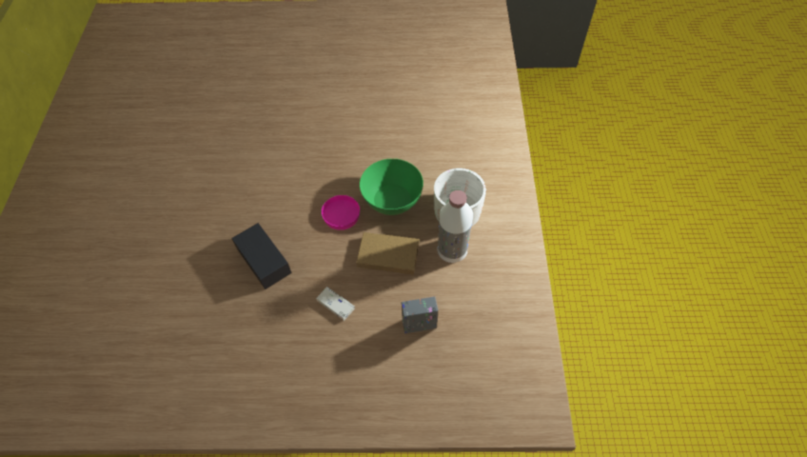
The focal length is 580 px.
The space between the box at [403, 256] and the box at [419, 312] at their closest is 9 centimeters.
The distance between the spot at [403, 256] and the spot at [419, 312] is 16 centimeters.
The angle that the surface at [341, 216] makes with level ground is 0 degrees.
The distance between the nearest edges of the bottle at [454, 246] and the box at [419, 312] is 12 centimeters.
